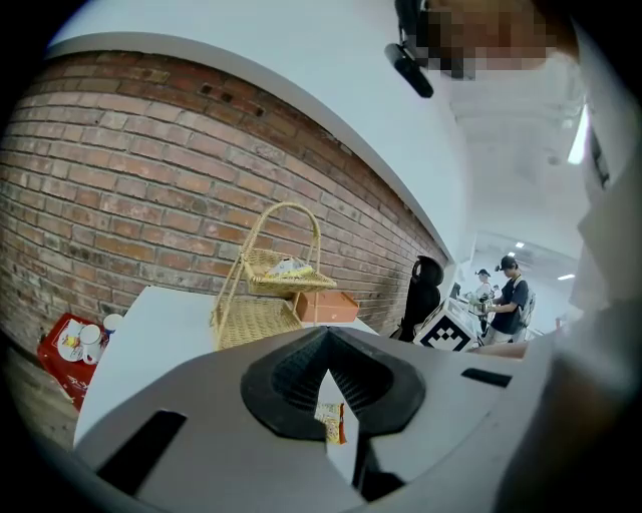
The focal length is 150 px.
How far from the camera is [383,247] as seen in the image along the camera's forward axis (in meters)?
0.910

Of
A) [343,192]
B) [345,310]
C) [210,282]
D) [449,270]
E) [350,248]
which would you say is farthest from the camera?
[449,270]

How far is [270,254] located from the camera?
1.243 feet

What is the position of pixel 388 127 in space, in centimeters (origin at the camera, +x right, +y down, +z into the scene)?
(27.0, -53.2, 48.6)

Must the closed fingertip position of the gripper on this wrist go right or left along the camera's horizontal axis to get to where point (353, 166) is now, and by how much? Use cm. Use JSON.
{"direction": "right", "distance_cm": 12.7}

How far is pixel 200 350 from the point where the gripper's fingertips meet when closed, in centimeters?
32.9

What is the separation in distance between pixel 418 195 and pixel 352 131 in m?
0.553

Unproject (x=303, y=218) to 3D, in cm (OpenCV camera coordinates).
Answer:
(-7.6, -13.9, 55.9)

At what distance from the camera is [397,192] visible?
0.753m

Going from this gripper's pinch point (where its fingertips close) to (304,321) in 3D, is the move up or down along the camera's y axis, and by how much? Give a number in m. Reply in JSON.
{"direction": "down", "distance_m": 0.176}

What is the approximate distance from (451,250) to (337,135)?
2.061 meters

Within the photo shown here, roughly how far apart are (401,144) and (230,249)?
83.0cm

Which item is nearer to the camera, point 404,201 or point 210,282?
point 210,282

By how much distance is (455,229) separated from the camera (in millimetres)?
1526

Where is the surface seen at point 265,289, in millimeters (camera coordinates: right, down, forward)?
(-85, 49, 211)

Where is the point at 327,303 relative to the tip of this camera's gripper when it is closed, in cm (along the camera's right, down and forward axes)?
(0.7, 12.6, 44.5)

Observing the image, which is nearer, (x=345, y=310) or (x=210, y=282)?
(x=210, y=282)

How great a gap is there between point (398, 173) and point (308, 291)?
2.145 feet

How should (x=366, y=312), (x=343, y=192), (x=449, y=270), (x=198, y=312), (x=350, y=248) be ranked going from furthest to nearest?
(x=449, y=270) > (x=366, y=312) > (x=350, y=248) > (x=343, y=192) > (x=198, y=312)

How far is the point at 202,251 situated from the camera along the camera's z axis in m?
0.392

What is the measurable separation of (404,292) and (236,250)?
1431 mm

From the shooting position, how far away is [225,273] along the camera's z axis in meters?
0.449

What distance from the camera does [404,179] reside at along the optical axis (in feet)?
2.061

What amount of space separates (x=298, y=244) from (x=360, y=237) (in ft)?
1.135

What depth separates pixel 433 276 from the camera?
0.786 m

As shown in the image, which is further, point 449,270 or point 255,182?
point 449,270

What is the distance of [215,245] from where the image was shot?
0.411 metres
